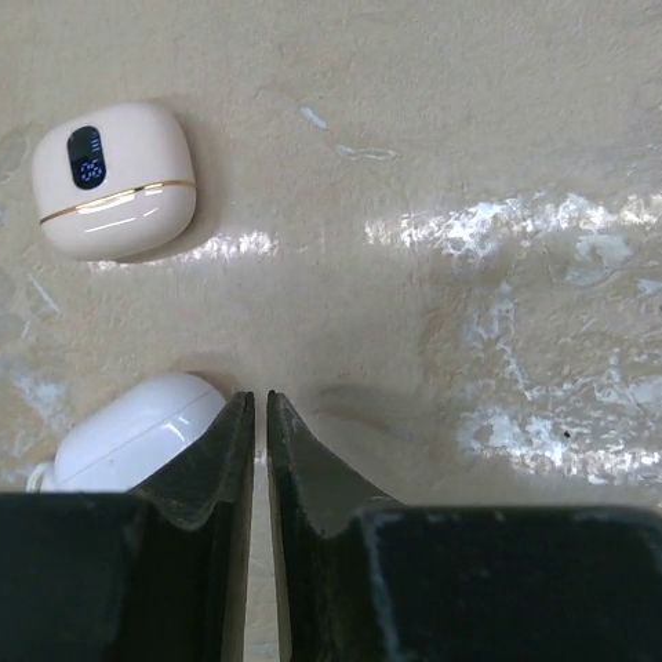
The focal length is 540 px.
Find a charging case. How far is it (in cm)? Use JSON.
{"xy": [112, 173], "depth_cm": 15.8}
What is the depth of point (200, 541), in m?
0.043
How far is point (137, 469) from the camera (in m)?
0.166
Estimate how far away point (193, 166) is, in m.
0.175
